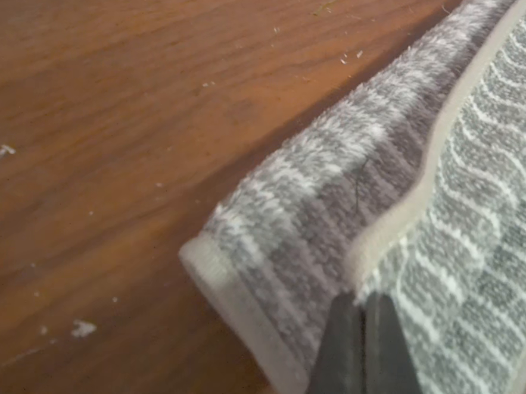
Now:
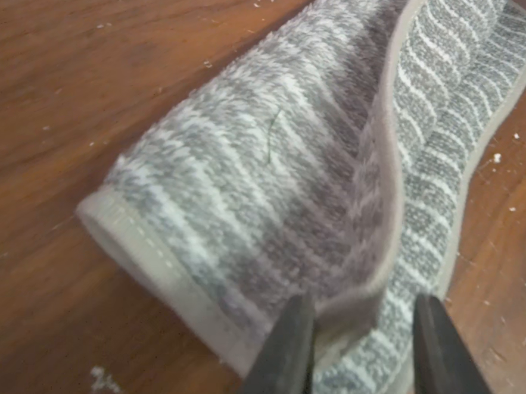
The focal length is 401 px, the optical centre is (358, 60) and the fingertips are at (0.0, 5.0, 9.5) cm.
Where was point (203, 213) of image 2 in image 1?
[291, 266]
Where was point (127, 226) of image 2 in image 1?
[220, 275]
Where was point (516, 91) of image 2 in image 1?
out of view
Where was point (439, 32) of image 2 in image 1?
[519, 83]
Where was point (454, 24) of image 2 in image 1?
out of view
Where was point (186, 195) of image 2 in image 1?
[274, 246]
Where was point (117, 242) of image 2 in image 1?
[211, 291]
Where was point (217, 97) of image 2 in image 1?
[306, 149]
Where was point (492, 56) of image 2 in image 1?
out of view
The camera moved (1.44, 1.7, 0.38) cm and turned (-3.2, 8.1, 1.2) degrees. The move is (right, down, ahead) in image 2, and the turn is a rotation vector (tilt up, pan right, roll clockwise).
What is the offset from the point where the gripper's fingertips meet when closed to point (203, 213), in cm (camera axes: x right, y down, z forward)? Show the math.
Same point in image 1: (291, 266)
Lens distortion: small, but non-square pixels can throw off triangulation
Depth ≈ 13.3 cm
Right of the camera ≈ -5.1 cm
Down from the camera ≈ 4.8 cm
From the fingertips = (right, down, depth) − fingertips = (-5.1, 4.8, 13.3) − (0.0, 5.0, 9.5) = (-5.1, -0.2, 3.8) cm
If I closed now, would that point be between the fingertips? no
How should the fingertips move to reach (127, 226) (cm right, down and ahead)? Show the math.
Same point in image 1: (220, 275)
Lens distortion: small, but non-square pixels can throw off triangulation
Depth ≈ 12.4 cm
Right of the camera ≈ -7.2 cm
Down from the camera ≈ 4.8 cm
From the fingertips = (right, down, depth) − fingertips = (-7.2, 4.8, 12.4) − (0.0, 5.0, 9.5) = (-7.2, -0.2, 2.9) cm
If I closed now, would that point be between the fingertips? no
